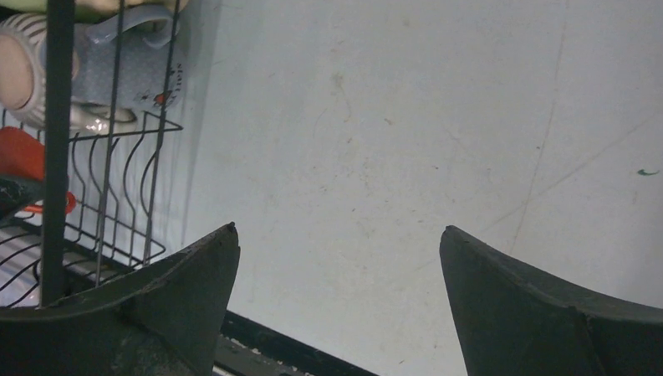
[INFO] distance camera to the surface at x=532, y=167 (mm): 269
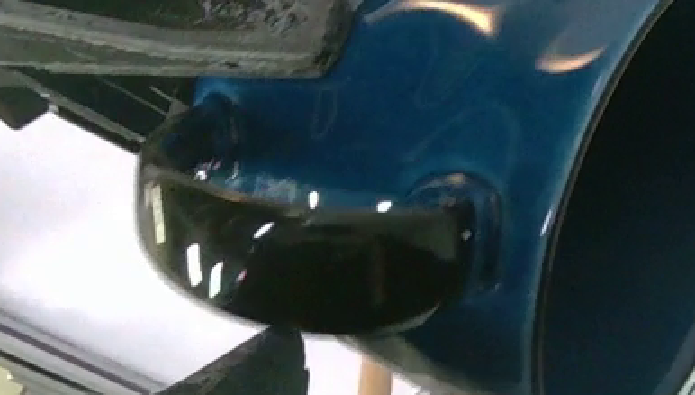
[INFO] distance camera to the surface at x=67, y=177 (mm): 694
